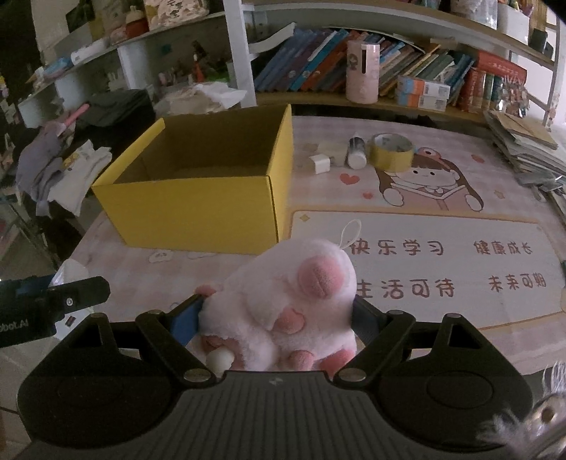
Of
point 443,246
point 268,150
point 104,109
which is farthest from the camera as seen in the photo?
point 104,109

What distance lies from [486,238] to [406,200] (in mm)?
151

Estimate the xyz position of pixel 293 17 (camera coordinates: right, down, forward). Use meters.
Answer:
(0.065, -0.702, 0.634)

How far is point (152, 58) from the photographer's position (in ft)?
2.459

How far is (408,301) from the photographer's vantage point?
26.6cm

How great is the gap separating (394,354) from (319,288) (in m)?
0.050

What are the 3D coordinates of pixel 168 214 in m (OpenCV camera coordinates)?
(-0.130, -0.025, 0.308)

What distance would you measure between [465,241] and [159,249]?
0.448 m

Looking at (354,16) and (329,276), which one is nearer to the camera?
(329,276)

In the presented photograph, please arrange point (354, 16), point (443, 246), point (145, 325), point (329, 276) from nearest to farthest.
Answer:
point (145, 325) → point (329, 276) → point (443, 246) → point (354, 16)

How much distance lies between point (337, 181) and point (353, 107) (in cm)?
38.2

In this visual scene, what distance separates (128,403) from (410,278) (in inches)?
12.37

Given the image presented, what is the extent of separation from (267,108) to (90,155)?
0.530 meters

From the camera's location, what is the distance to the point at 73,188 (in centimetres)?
51.1

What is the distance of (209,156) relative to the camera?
0.483 meters

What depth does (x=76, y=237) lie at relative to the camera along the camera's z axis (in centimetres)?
75.9

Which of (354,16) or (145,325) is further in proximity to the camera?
(354,16)

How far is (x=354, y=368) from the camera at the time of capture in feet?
0.191

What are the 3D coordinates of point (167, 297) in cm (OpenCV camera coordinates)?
(-13.1, 7.6, 30.0)

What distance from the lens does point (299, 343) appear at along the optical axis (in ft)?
0.381

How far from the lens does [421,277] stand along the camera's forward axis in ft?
0.933

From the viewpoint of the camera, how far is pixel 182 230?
0.325 metres

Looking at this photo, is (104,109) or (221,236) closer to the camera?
(221,236)
